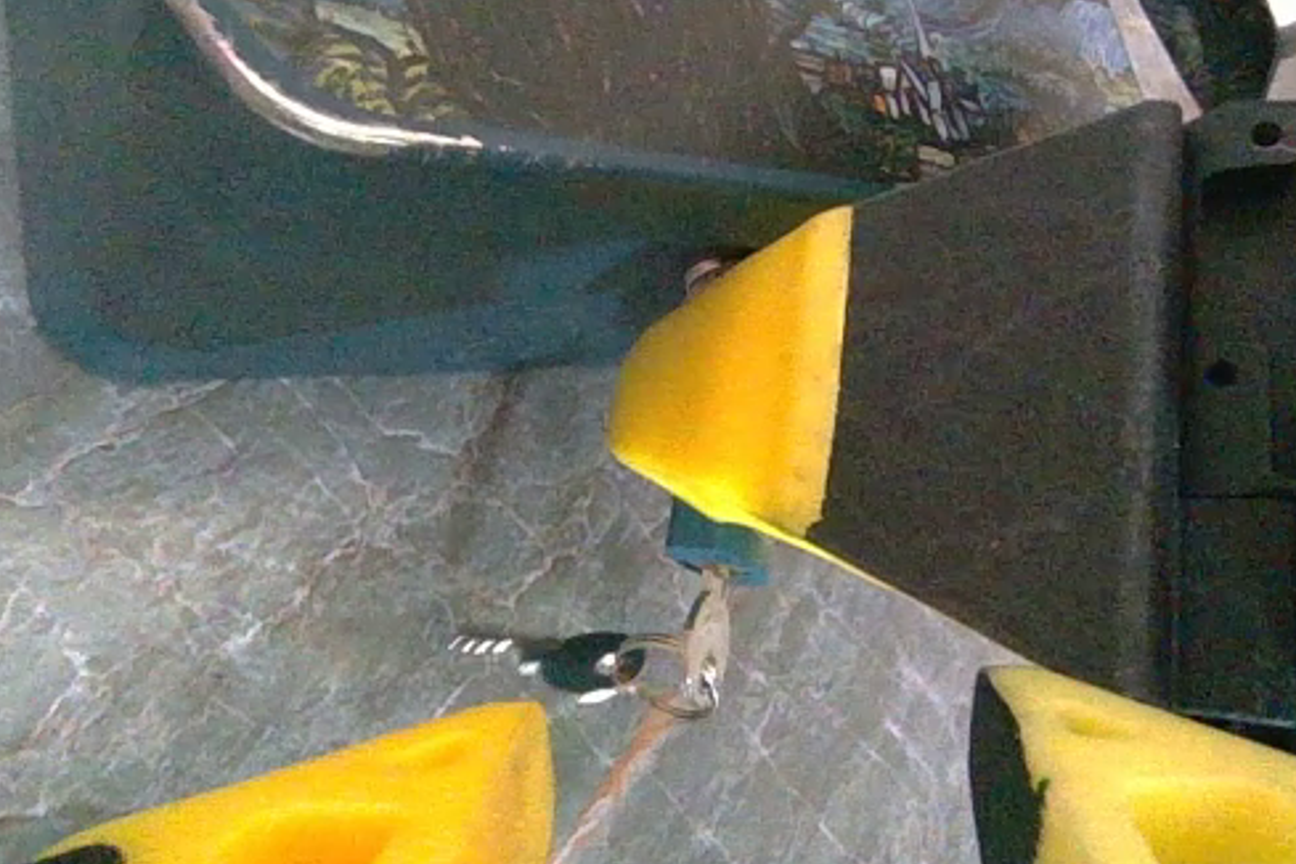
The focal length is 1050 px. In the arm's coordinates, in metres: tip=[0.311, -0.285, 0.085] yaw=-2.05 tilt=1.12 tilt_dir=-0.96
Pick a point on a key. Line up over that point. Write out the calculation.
Key: pixel (560, 658)
Spot straight below the gripper: (398, 773)
Error right in the image ≈ 0.021 m
Error up in the image ≈ 0.016 m
Image right, in the arm's axes = (cos(yaw), sin(yaw)) = (cos(-2.05), sin(-2.05)) = (-0.461, -0.887)
Image up, in the arm's axes = (-sin(yaw), cos(yaw)) = (0.887, -0.461)
Move = error right · image right + error up · image up = 0.021 · (-0.461, -0.887) + 0.016 · (0.887, -0.461) = (0.005, -0.026) m
New position = tip + move = (0.311, -0.285) + (0.005, -0.026) = (0.316, -0.311) m
Length of the move = √(0.005² + (-0.026)²) = 0.026 m
Lined up before moving (within 0.02 m)? 0.026 ≥ 0.02, so no
